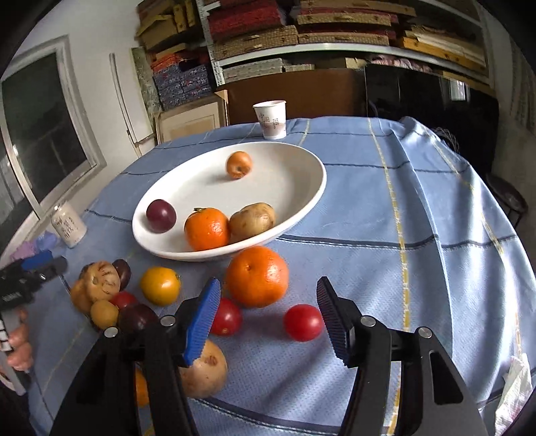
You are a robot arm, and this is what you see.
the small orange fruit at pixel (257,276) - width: 1.8 in
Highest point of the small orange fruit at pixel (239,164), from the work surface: 1.6 in
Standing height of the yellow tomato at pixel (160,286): 1.3 in
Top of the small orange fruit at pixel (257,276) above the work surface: 1.6 in
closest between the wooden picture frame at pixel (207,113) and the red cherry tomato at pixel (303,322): The red cherry tomato
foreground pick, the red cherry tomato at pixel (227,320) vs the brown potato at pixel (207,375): The brown potato
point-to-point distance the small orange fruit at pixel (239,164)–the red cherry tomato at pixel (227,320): 9.0 in
